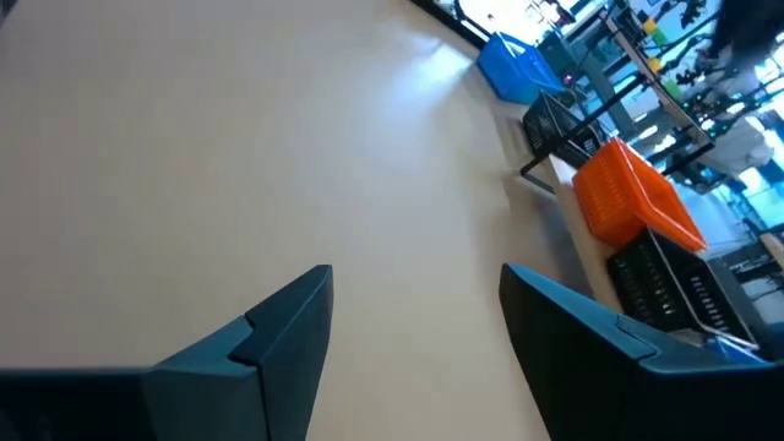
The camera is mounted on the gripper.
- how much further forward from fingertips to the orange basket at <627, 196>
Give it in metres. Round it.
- 0.32m.
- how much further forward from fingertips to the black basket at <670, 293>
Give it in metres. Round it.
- 0.23m.
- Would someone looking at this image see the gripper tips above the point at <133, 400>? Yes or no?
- Yes.
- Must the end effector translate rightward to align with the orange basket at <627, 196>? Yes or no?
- Yes.
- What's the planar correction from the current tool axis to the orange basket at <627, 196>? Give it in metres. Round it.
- 0.25m to the right; 0.07m down.
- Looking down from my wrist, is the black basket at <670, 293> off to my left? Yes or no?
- No.
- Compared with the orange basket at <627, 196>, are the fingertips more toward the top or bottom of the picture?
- Bottom.
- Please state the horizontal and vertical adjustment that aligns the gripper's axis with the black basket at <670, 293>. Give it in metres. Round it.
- 0.25m to the right; 0.14m down.
